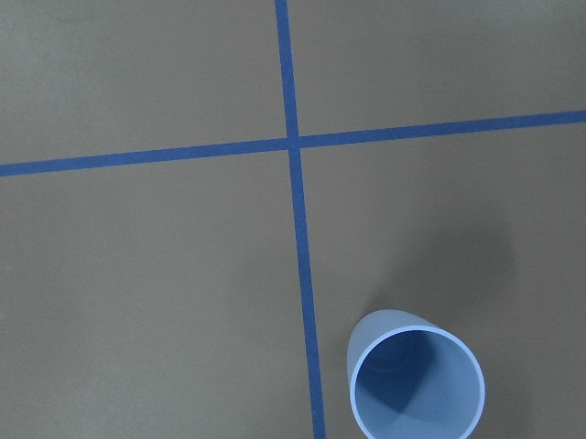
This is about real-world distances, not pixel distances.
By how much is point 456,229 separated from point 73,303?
1.095 ft

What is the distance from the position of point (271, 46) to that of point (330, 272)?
0.199 m

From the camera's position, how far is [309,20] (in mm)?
361

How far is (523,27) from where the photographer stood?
0.357 metres

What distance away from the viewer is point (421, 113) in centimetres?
35.9

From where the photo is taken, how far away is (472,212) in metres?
0.359

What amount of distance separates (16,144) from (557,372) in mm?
502

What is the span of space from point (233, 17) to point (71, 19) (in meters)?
0.140

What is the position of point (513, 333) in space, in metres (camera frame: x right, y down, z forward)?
(0.186, 0.094, 0.360)

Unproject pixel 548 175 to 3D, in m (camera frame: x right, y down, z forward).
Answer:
(0.215, -0.040, 0.358)

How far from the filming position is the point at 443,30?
1.176 feet

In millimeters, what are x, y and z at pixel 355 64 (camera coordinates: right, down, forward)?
(53, -133, 360)

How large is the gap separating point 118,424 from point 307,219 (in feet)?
0.792

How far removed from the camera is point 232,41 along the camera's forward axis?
1.189 feet

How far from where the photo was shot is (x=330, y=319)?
36.3 centimetres

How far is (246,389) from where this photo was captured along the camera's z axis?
36.5cm

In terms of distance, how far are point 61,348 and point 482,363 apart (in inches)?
14.22

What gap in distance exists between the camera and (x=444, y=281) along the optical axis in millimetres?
360
